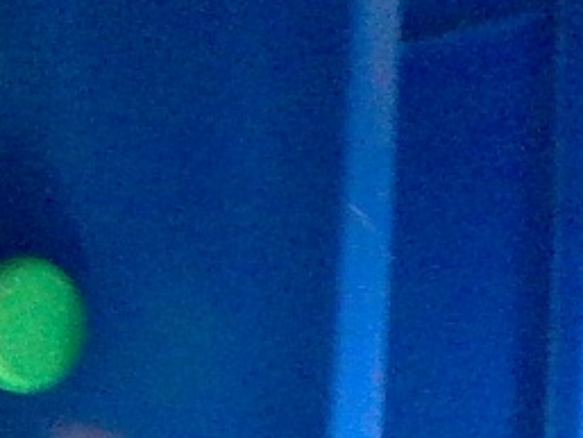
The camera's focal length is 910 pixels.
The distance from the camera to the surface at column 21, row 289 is 25.3 cm.
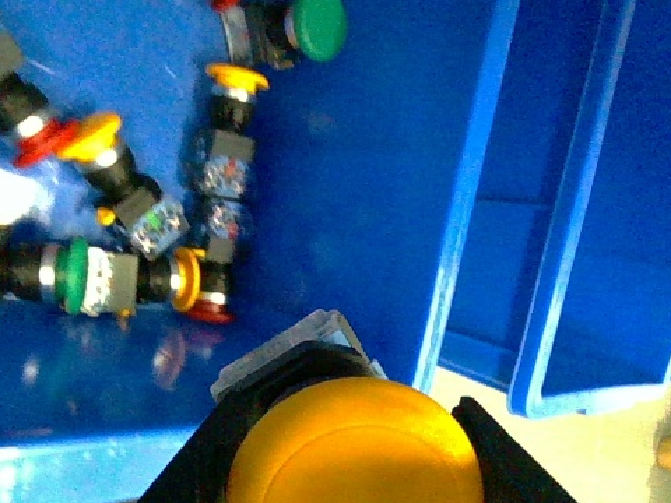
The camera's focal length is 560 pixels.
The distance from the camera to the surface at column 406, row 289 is 28.6 cm.
